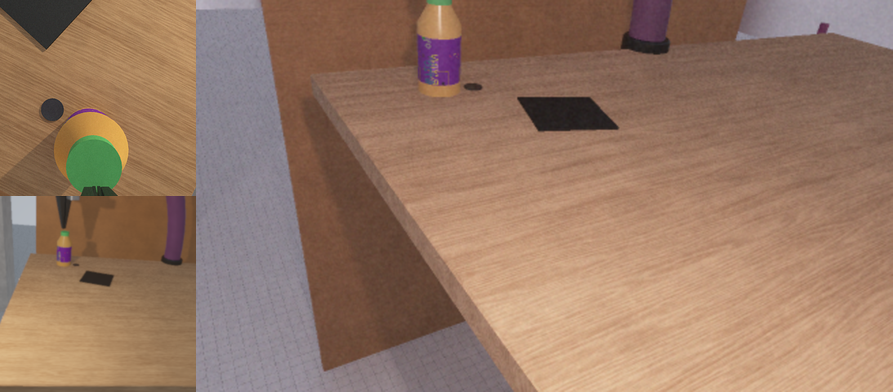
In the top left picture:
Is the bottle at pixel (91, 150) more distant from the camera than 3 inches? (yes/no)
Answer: yes
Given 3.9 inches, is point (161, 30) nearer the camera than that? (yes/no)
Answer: no
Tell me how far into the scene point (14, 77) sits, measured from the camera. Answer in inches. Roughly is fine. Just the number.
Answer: 9
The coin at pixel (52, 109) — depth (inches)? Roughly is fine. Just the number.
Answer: 9
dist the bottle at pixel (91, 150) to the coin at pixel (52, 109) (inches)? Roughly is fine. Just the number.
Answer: 5
